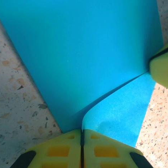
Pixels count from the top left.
Q: Is the separation between the paper located at column 84, row 53 and the tool tip below 3.7 inches? Return JSON.
A: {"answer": true}
